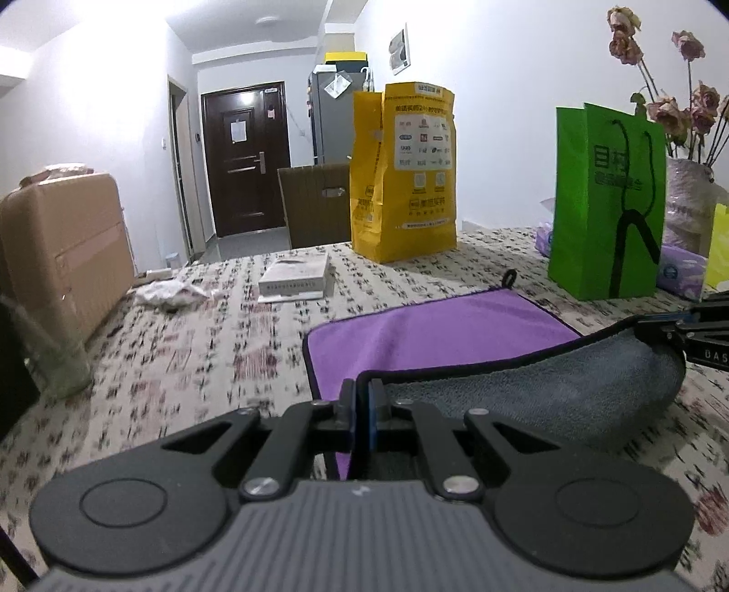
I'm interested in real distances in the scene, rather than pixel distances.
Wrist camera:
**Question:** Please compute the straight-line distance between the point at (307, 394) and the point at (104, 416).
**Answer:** Roughly 0.206 m.

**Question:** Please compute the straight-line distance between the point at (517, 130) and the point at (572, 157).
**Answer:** Roughly 0.950 m.

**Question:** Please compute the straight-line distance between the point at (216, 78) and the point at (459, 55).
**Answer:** Roughly 3.910 m.

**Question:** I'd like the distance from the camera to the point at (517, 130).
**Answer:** It's roughly 1.125 m from the lens.

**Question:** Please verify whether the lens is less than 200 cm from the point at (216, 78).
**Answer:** No.

